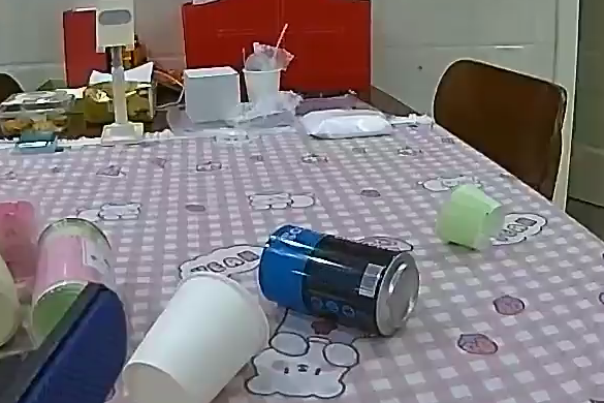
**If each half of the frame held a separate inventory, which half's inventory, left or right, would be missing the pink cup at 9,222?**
right

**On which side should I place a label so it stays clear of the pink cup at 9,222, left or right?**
right

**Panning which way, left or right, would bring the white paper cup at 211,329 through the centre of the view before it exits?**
left

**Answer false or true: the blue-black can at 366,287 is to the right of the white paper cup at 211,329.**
true

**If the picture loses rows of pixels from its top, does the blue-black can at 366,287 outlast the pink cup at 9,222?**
yes

